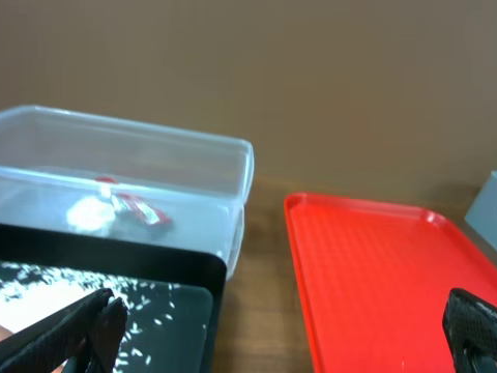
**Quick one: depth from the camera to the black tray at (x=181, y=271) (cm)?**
34.5

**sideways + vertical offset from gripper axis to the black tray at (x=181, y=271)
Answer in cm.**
left 10.5, down 15.7

